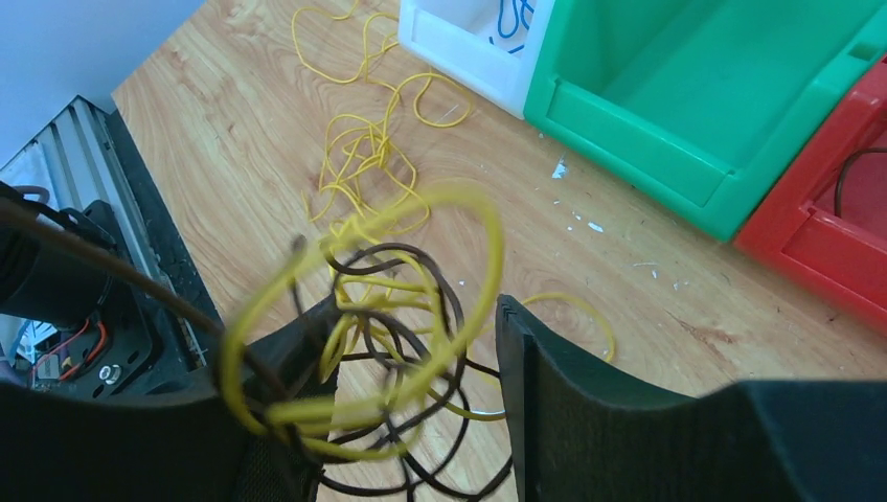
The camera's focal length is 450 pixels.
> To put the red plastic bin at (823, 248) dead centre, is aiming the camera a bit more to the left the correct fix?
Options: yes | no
no
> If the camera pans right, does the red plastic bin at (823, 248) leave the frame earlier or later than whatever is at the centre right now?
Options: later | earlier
later
